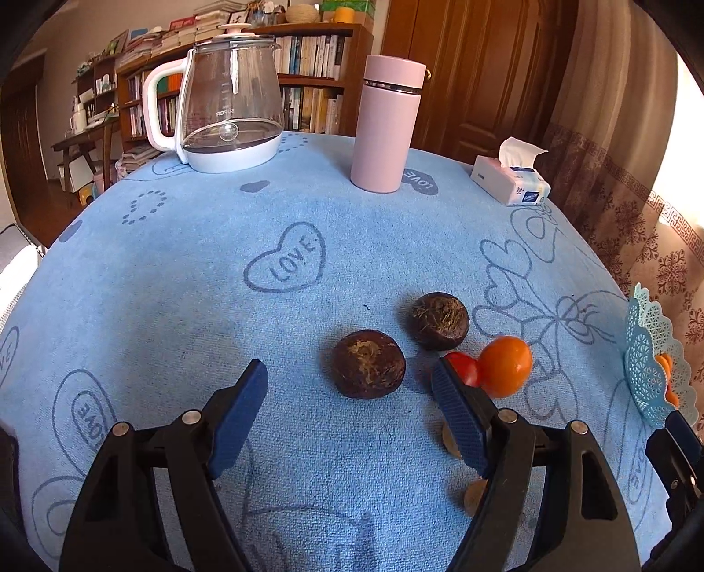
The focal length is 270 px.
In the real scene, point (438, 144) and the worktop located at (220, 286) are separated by 1.24 metres, point to point.
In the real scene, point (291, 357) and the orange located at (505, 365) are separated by 0.12 metres, point to point.
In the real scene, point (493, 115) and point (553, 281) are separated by 1.10 metres, point to point.
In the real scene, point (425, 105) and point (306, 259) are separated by 1.17 metres, point to point.
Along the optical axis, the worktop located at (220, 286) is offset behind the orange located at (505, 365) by 0.05 metres.
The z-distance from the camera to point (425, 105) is 0.97 metres.
